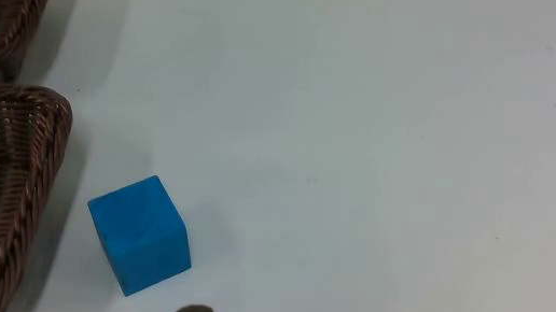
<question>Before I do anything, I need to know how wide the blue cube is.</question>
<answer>~2 inches.</answer>
